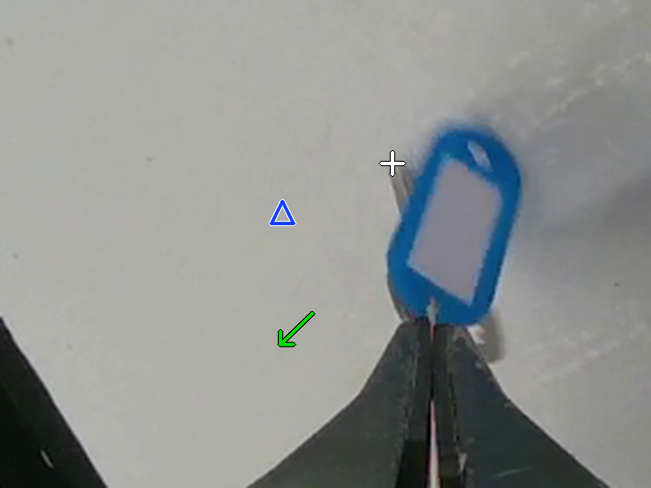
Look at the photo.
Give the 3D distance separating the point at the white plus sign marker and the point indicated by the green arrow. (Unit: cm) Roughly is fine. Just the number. 6
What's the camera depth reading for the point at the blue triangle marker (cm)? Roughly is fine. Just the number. 22
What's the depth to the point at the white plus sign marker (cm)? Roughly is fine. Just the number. 20
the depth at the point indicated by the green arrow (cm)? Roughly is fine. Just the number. 23
